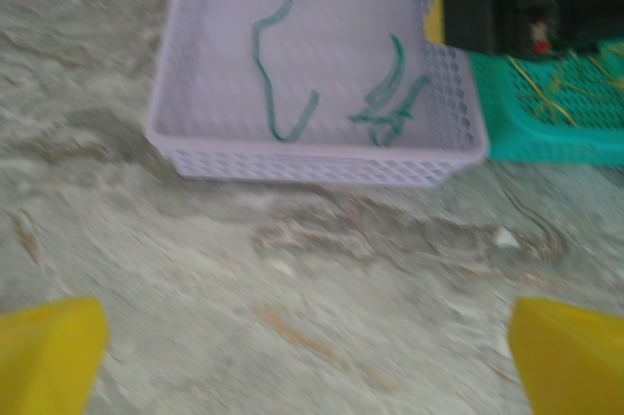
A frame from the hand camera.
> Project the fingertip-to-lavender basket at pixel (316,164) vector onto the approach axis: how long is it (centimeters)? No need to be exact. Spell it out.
twenty-one centimetres
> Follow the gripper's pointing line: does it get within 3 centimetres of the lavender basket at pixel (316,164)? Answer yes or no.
no
